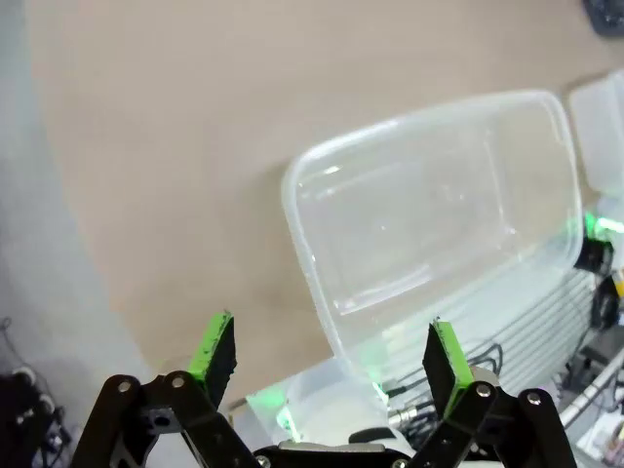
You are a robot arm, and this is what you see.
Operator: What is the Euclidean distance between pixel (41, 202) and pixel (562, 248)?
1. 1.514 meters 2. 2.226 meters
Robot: 1.
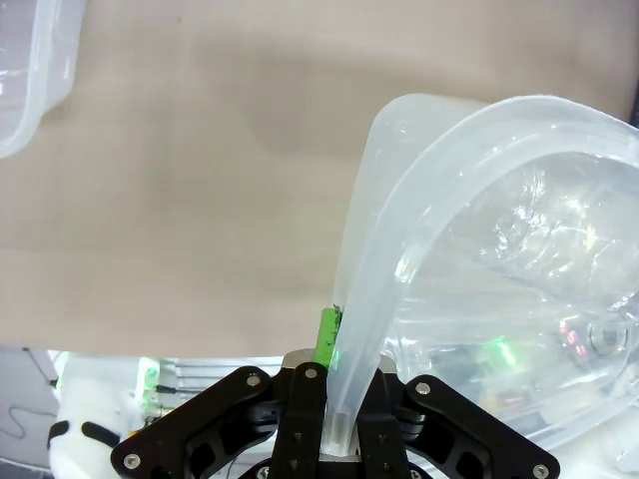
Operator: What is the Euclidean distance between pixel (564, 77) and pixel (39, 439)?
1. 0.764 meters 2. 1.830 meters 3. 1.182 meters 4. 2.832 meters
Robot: 4.
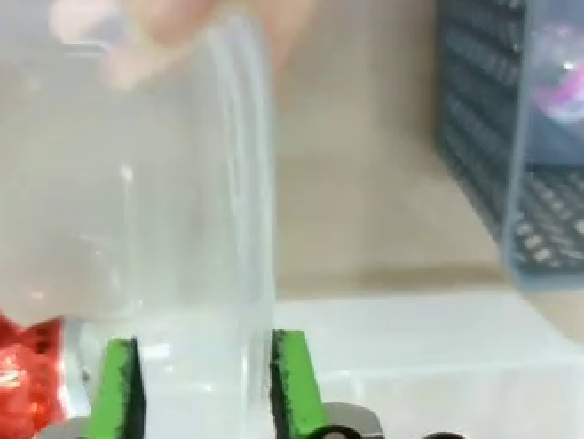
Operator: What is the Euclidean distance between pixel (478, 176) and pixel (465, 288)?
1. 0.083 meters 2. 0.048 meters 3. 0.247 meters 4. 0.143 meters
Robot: 4.
